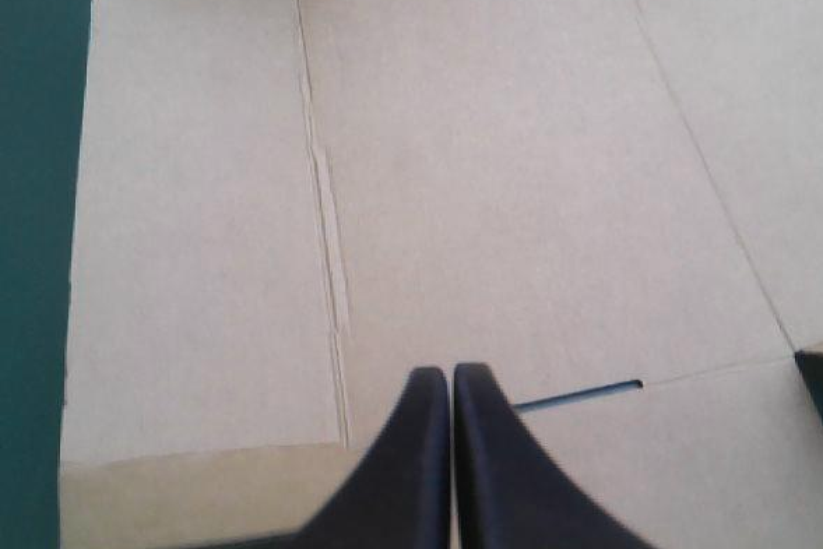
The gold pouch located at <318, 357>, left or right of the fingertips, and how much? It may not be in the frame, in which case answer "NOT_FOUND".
NOT_FOUND
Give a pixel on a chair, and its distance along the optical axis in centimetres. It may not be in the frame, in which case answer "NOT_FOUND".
NOT_FOUND
